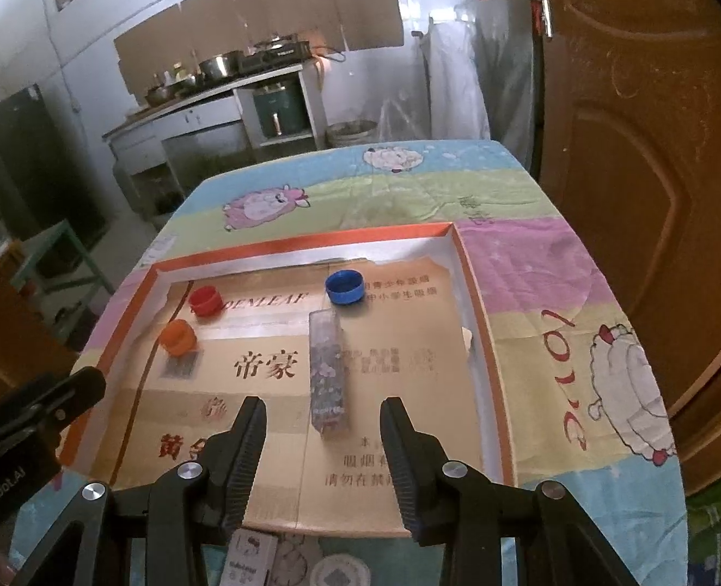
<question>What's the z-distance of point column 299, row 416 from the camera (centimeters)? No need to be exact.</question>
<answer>20</answer>
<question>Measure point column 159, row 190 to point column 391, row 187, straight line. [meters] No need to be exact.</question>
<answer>1.89</answer>
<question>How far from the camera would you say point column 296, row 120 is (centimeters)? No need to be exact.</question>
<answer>151</answer>
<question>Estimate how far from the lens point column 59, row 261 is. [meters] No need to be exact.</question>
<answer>1.69</answer>
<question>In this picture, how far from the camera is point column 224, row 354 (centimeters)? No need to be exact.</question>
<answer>24</answer>
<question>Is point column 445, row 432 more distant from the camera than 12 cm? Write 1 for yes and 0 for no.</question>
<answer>1</answer>
